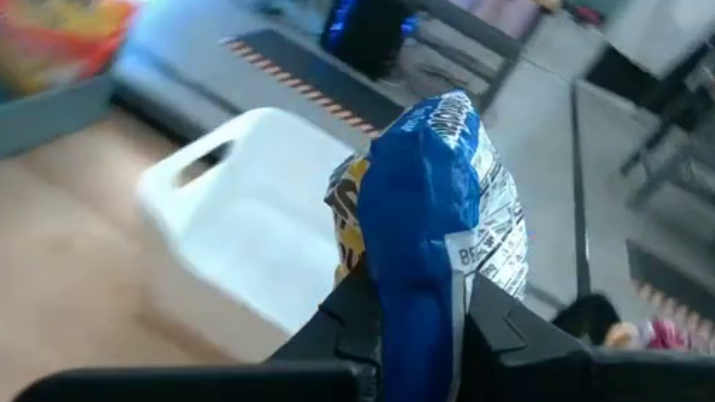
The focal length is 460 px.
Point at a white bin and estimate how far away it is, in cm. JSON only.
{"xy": [244, 224], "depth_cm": 34.1}
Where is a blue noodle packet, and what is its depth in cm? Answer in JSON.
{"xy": [422, 200], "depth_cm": 7.7}
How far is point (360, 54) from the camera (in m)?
2.823
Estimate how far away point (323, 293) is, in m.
0.322
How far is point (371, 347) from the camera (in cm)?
6.3
